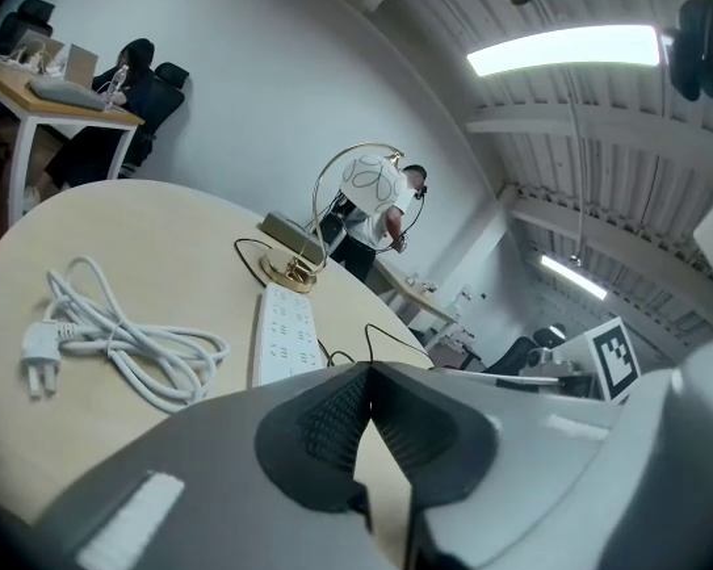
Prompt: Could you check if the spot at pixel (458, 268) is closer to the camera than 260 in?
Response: Yes.

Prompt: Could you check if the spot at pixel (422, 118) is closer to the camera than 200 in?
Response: Yes.

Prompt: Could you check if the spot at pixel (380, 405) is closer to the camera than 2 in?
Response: No.

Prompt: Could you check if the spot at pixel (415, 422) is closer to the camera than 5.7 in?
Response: Yes.

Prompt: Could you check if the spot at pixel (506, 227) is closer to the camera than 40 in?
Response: No.

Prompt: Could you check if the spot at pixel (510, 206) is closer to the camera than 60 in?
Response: No.

